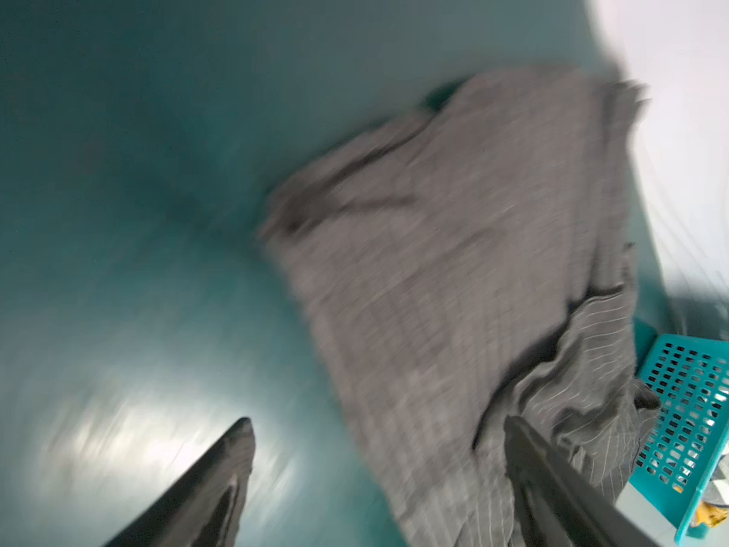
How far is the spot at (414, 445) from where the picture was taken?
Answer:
Around 8.7 inches
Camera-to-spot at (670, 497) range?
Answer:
Around 13.7 inches
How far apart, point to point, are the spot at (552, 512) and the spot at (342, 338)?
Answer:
Around 4.4 inches
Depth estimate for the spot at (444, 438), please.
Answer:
Around 9.3 inches
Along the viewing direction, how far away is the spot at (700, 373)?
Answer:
Around 14.7 inches
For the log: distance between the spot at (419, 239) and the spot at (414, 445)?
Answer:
Around 5.6 inches
